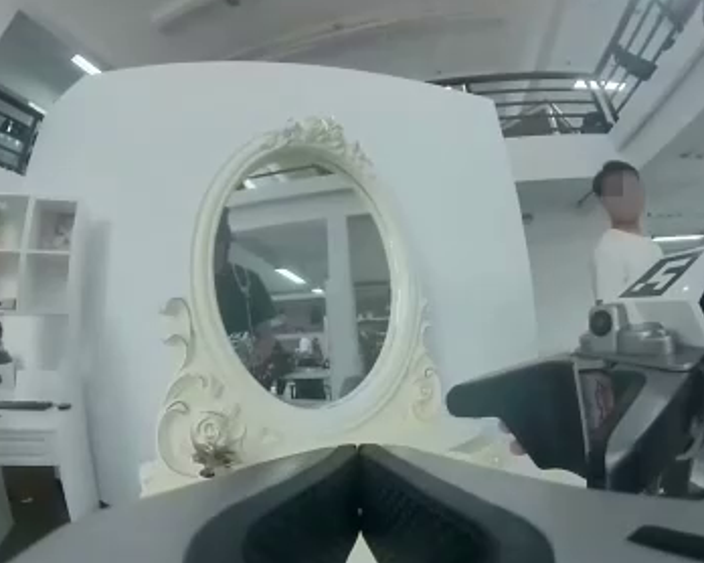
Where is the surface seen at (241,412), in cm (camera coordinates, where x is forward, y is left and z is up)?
(49.6, 19.7, -23.2)

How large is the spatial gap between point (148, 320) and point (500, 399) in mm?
1695

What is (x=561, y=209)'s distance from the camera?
11.741 feet

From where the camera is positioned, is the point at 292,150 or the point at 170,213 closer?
the point at 292,150

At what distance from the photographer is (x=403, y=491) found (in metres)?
0.074

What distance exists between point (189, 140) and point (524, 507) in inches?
78.22

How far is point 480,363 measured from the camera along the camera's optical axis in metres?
0.954

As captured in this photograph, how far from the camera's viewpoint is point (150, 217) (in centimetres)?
152.4

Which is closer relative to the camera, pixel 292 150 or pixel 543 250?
pixel 292 150

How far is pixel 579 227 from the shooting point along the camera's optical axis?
351.8 cm

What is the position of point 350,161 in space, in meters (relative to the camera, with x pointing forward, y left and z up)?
(0.743, 0.002, 0.303)

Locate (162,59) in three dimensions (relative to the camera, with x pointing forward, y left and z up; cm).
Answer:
(391.8, 303.4, 366.3)

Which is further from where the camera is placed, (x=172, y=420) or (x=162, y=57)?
(x=162, y=57)

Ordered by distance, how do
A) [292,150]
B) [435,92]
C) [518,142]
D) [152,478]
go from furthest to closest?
1. [518,142]
2. [435,92]
3. [292,150]
4. [152,478]

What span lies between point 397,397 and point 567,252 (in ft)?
12.828

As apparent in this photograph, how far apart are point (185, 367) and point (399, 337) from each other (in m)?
0.498

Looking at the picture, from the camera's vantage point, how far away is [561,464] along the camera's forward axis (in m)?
0.155

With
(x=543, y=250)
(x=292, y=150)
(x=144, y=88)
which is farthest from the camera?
(x=543, y=250)

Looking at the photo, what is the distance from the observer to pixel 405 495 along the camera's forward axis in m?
0.072

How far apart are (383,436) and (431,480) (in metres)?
0.656

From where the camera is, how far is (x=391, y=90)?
124.8 centimetres

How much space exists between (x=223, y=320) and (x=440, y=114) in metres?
1.167

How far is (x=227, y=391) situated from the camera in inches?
19.19
